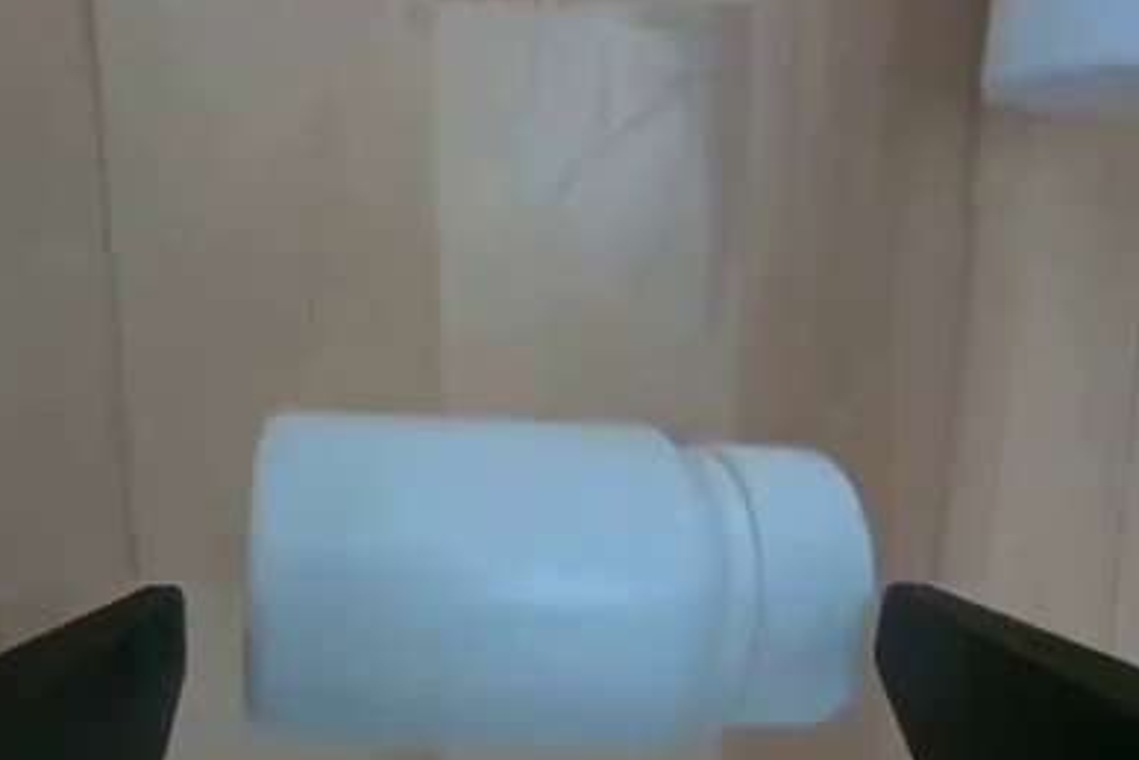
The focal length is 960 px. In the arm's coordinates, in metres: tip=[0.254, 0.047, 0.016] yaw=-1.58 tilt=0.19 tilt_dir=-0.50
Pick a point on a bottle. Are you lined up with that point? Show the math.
Bottle: at (535, 582)
Where the gripper would land: (537, 619)
Offset right in the picture ≈ -0.001 m
Offset up in the picture ≈ 0.008 m
Picture right, in the arm's axes = (cos(yaw), sin(yaw)) = (cos(-1.58), sin(-1.58)) = (-0.009, -1.000)
Picture up, in the arm's axes = (-sin(yaw), cos(yaw)) = (1.000, -0.009)
Move = offset right · picture right + offset up · picture up = -0.001 · (-0.009, -1.000) + 0.008 · (1.000, -0.009) = (0.008, 0.001) m
New position = tip + move = (0.254, 0.047) + (0.008, 0.001) = (0.262, 0.048) m
Length of the move = √(0.008² + 0.001²) = 0.008 m
Lined up (within 0.02 m)? 0.008 < 0.02, so yes
